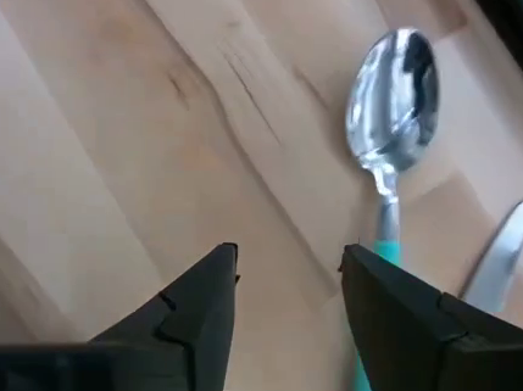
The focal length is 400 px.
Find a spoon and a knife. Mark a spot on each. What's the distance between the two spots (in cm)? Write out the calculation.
Spoon: at (393, 98), depth ≈ 16.5 cm
Knife: at (488, 289), depth ≈ 17.7 cm
Offset across the image ≈ 9.5 cm
Depth offset = 17.7 - 16.5 = 1.2 cm
Straight-line distance = √(offset across the image² + depth offset²) = √(9.5² + 1.2²) = 9.6 cm
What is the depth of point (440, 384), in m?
0.059
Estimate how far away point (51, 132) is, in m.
0.159
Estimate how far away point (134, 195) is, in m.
0.162
